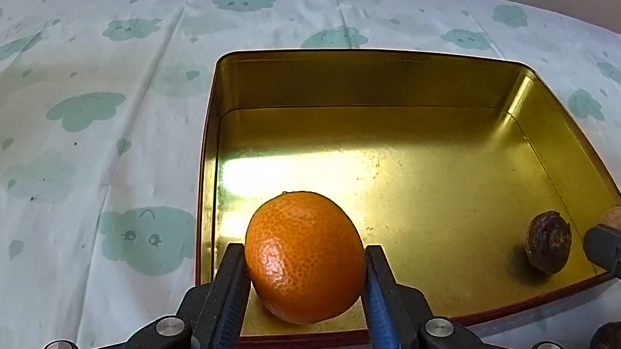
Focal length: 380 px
The orange near x=306, y=265: how wide? Measure in centimetres. Answer in a sentence. To grasp the orange near x=306, y=265, the gripper must open about 3.3 centimeters.
How far off is the orange near x=306, y=265 from whoever took this picture? Measure in centimetres. Answer in a sentence. The estimated depth of the orange near x=306, y=265 from the camera is 9.8 centimeters.
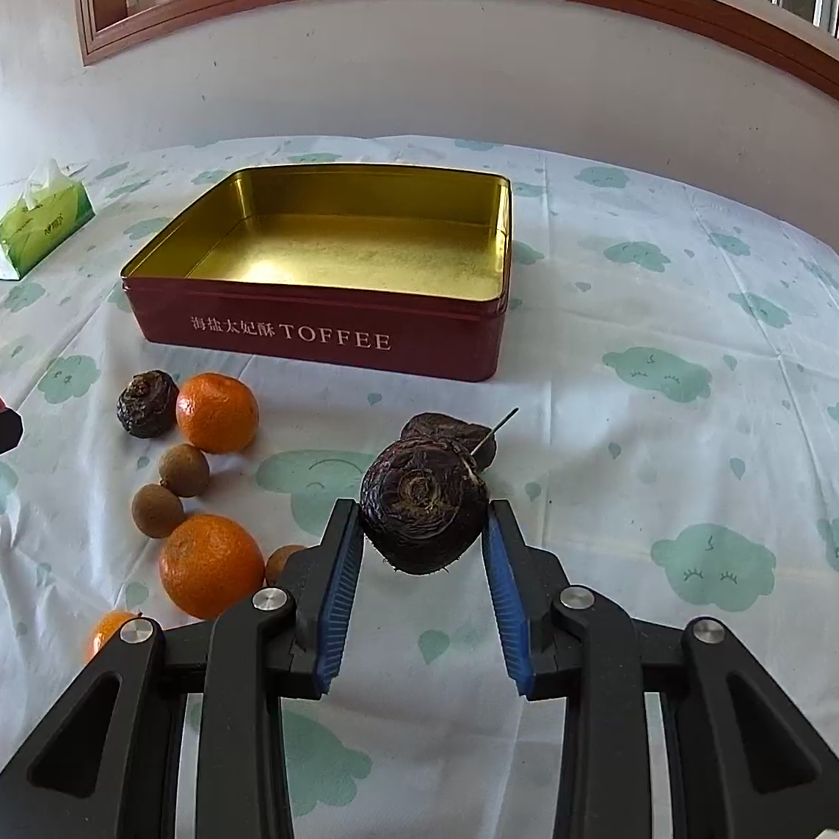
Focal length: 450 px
The dark wrinkled fruit near x=422, y=497: how wide? Measure in centimetres. Answer in a sentence. To grasp the dark wrinkled fruit near x=422, y=497, the gripper must open about 3.2 centimeters.
How far off is the dark wrinkled fruit near x=422, y=497 from whoever took this picture? Measure in centimetres. Answer in a sentence. The estimated depth of the dark wrinkled fruit near x=422, y=497 from the camera is 11.2 centimeters.
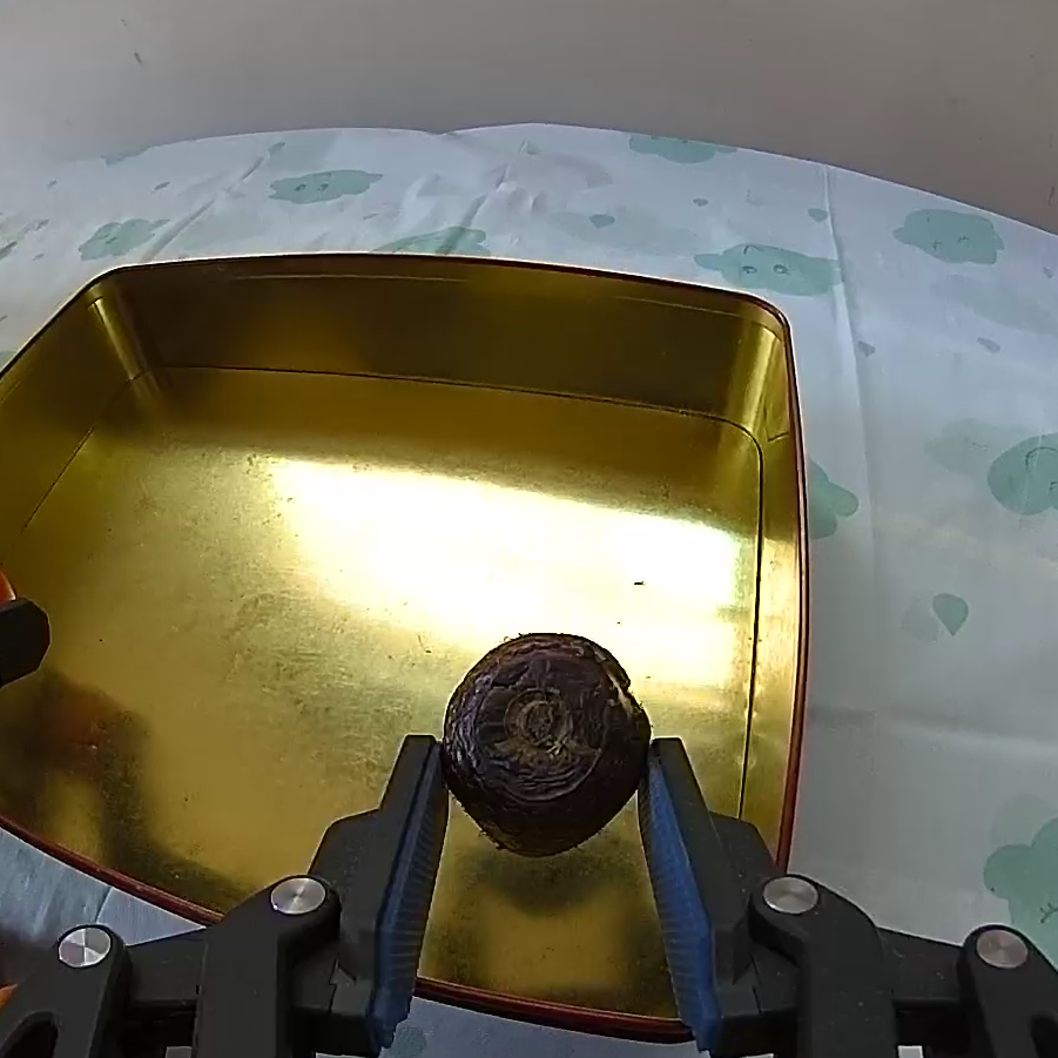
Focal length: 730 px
How far off is the gold metal tray from whoever took this picture? Measure in centimetres. Answer in a sentence. The estimated depth of the gold metal tray from the camera is 20.9 centimeters.
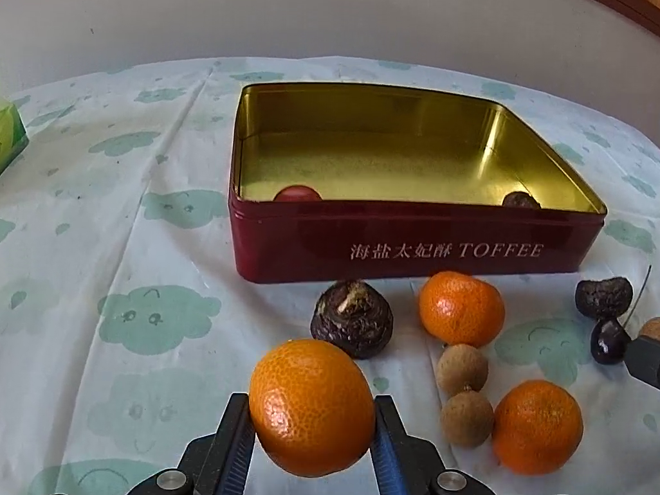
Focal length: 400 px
How far off is the orange near x=312, y=413 from whoever took this picture? Measure in centimetres. Answer in a sentence. The estimated depth of the orange near x=312, y=413 from the camera is 9.8 centimeters.
